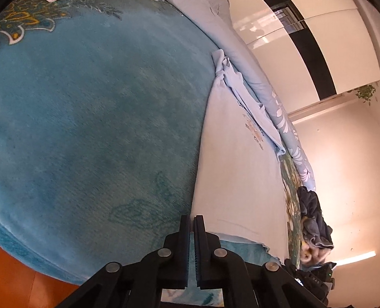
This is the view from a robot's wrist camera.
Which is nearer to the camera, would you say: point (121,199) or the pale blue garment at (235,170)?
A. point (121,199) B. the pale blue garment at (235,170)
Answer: A. point (121,199)
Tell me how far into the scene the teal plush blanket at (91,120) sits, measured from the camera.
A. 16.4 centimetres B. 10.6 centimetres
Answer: B. 10.6 centimetres
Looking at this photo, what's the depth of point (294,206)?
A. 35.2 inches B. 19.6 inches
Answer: B. 19.6 inches
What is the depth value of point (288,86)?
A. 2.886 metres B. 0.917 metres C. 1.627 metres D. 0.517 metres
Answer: C. 1.627 metres
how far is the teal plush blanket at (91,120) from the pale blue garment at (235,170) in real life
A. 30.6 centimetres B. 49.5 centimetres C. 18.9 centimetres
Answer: C. 18.9 centimetres
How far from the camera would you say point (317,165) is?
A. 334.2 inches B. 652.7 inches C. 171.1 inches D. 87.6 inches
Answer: D. 87.6 inches
